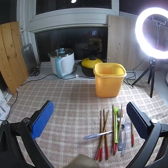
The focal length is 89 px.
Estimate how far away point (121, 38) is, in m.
0.554
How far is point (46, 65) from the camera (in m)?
0.721
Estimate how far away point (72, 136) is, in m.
0.263
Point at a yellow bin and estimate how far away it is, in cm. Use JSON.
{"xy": [109, 80], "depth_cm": 35.7}
